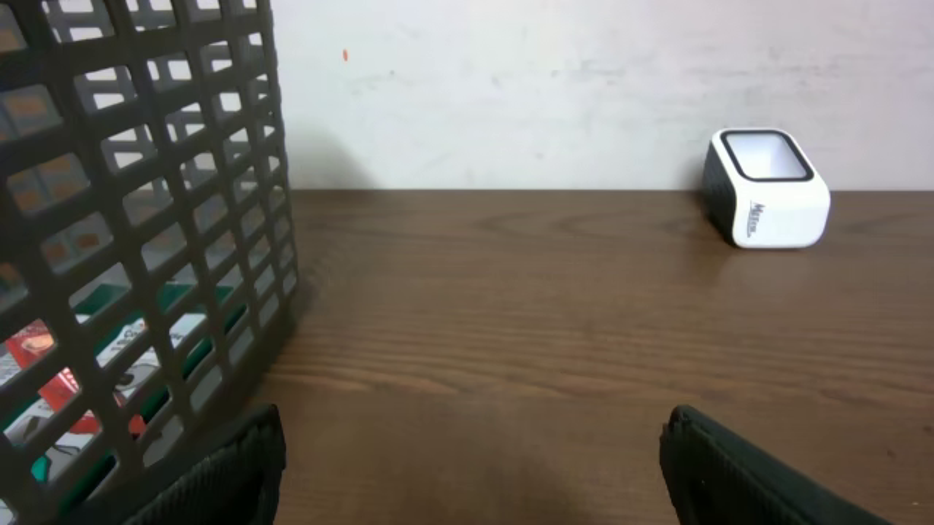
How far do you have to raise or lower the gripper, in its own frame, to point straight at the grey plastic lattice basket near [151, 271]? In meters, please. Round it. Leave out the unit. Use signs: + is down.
0.02
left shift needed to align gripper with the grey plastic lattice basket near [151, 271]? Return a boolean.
true
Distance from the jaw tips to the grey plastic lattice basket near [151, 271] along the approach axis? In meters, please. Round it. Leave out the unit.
0.11
